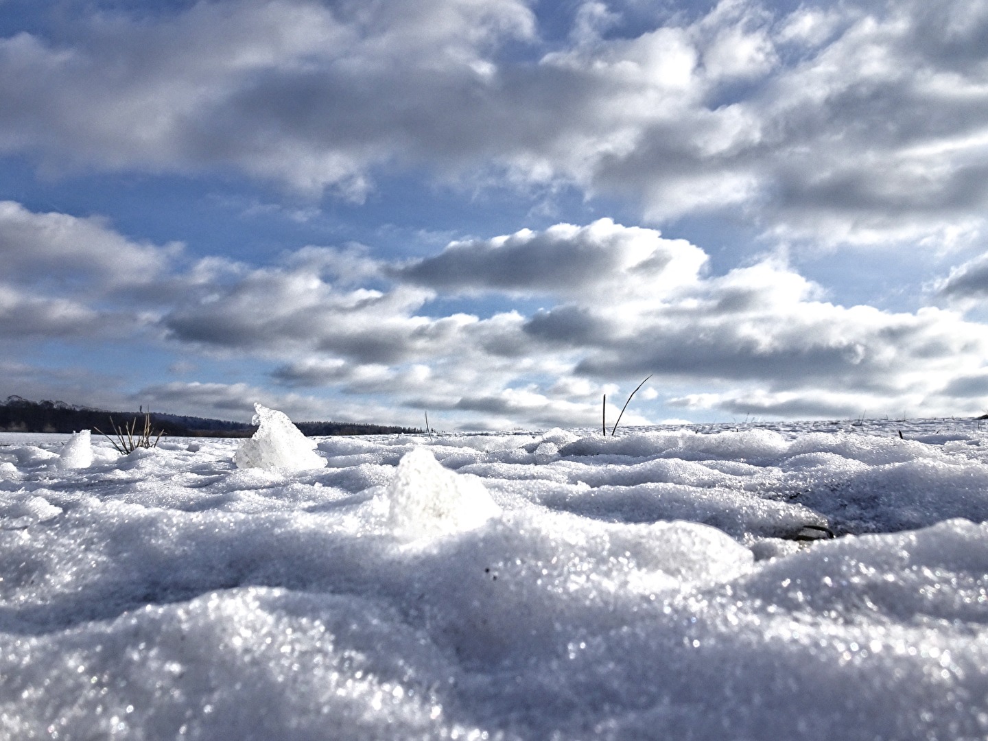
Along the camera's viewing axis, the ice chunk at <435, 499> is 552 mm out.
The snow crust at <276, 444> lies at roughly 916 mm from the camera.
